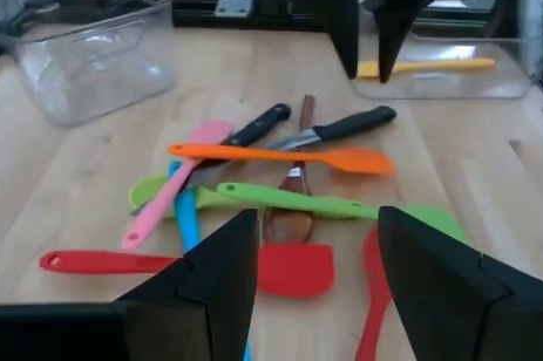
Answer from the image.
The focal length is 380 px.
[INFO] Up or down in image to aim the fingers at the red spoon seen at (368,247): down
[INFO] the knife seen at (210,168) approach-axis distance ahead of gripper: 0.216m
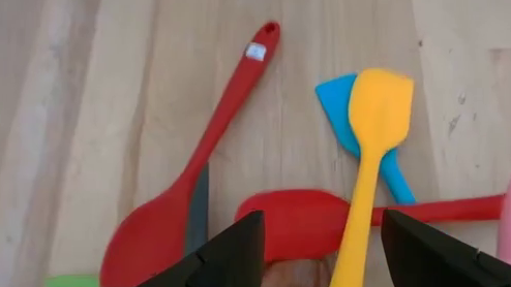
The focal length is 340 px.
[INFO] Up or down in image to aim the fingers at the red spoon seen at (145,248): down
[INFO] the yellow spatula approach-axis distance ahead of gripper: 0.117m
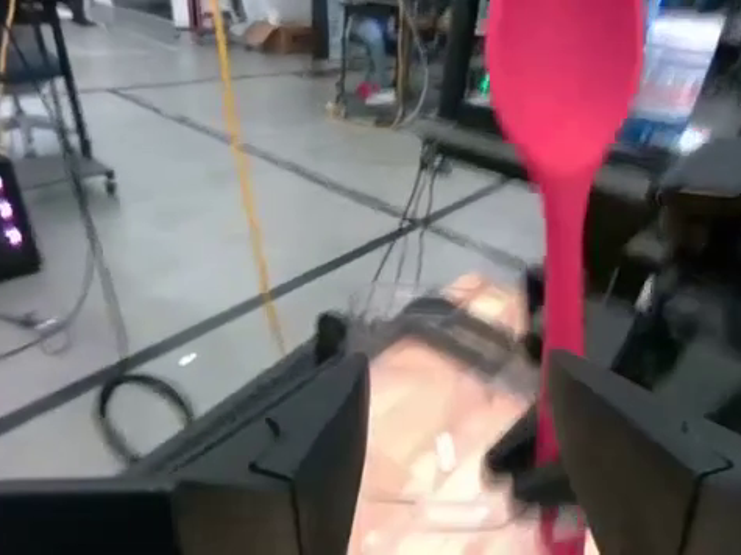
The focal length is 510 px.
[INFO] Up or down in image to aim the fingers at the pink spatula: up
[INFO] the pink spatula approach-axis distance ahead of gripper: 0.044m
